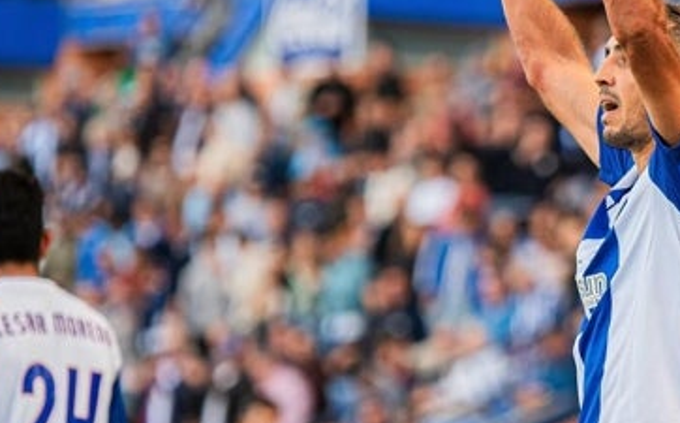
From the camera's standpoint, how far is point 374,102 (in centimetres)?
2347

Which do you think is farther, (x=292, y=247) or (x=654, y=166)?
(x=292, y=247)

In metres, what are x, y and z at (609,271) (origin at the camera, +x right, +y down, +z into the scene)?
(0.70, 0.16, 6.85)

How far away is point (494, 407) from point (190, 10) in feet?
37.8

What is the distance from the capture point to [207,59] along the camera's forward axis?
28.4 metres

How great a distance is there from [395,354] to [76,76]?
1024 cm

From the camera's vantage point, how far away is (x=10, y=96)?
3317cm

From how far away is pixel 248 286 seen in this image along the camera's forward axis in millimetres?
22451

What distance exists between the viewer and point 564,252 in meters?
19.0

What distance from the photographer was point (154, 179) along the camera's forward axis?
25.2m

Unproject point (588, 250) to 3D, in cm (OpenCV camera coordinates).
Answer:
(65, 10, 694)

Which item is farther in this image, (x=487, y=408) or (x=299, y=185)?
(x=299, y=185)

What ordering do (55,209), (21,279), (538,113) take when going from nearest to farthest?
(21,279)
(538,113)
(55,209)

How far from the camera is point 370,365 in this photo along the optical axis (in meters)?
19.7

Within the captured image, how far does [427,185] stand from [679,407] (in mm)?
15013

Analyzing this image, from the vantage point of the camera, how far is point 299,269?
2179 centimetres

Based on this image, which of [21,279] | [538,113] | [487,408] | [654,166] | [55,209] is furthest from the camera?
[55,209]

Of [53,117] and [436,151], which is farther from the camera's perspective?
[53,117]

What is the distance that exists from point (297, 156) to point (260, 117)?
1.36 m

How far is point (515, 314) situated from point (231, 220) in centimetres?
503

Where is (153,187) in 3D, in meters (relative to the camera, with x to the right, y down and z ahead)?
(-1.78, -0.23, 25.16)

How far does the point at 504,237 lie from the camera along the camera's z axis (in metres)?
19.9

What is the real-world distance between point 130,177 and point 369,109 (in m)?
3.30
